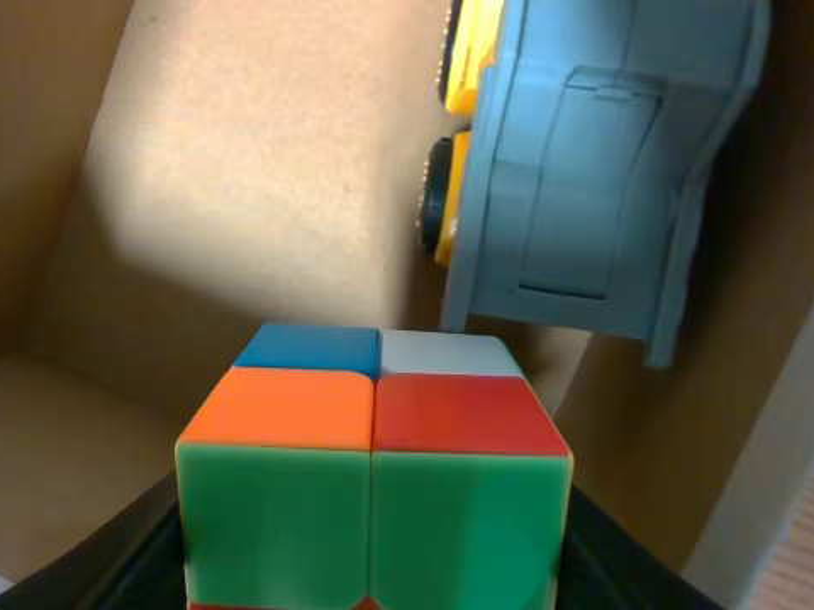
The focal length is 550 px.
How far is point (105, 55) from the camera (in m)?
0.181
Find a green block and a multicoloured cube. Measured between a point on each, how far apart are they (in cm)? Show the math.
Green block: at (273, 500), depth ≈ 6.9 cm
Multicoloured cube: at (375, 458), depth ≈ 6.7 cm
Offset in the image plane ≈ 1.4 cm
Depth offset = 6.9 - 6.7 = 0.2 cm
Distance = sqrt(offset in the image plane^2 + depth offset^2) = sqrt(1.4^2 + 0.2^2) = 1.4 cm
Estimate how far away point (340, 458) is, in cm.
6.8
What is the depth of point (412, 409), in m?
0.076
